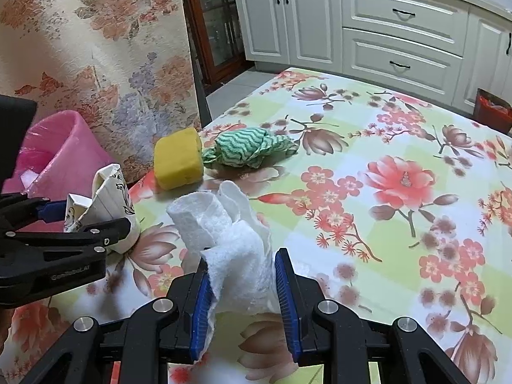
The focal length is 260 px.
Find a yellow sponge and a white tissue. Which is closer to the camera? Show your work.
Yellow sponge: pixel (177, 160), depth ~ 25.2 cm
White tissue: pixel (220, 221), depth ~ 12.3 cm
Comparison: 12.3 < 25.2
Closer to the camera: white tissue
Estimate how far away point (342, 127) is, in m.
0.294
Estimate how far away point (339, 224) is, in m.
0.208
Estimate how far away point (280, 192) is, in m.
0.242
